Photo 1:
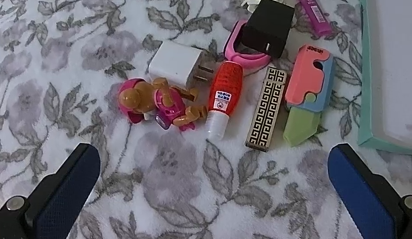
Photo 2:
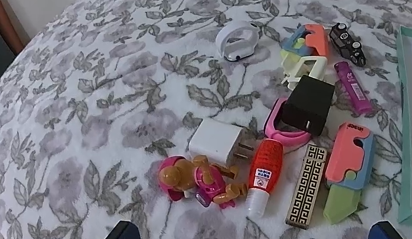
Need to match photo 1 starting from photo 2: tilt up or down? Down.
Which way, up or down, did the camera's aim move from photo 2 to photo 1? Down.
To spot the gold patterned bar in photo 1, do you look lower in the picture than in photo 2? No.
